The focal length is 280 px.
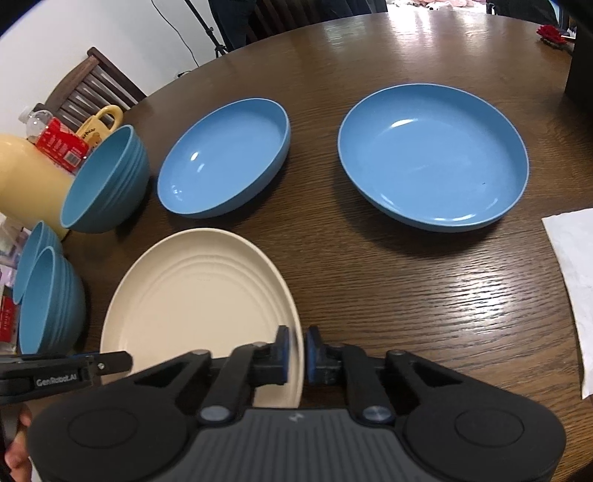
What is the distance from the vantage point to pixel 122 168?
0.227 meters

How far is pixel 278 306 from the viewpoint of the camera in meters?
0.159

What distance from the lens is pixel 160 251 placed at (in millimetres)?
197

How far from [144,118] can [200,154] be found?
0.296 m

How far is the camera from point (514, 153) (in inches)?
5.57

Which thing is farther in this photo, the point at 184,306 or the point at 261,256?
the point at 184,306

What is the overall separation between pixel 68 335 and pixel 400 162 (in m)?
0.370

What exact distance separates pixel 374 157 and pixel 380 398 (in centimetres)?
18.1

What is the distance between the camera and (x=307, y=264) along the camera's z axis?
19.2 centimetres

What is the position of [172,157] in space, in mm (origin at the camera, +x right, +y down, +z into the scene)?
(-135, -119, 255)

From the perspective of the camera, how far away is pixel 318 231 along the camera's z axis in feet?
0.652

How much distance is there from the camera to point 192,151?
0.873ft

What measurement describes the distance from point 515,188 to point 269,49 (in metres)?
0.428

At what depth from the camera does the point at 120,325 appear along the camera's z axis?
0.195 meters

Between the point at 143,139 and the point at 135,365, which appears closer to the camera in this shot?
the point at 135,365

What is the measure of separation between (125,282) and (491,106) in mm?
333

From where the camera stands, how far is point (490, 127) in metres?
0.159

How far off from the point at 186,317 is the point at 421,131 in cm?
23.5

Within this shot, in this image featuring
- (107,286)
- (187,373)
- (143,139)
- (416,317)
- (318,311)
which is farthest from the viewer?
(143,139)

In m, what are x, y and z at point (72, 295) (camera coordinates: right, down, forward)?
(-0.252, 0.030, 0.229)

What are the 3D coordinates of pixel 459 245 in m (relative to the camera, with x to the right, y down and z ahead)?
(0.107, -0.015, 0.160)

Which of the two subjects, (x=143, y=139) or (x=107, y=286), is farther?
(x=143, y=139)

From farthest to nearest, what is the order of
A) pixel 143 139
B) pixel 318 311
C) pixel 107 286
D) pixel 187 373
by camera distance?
pixel 143 139 > pixel 107 286 > pixel 318 311 > pixel 187 373
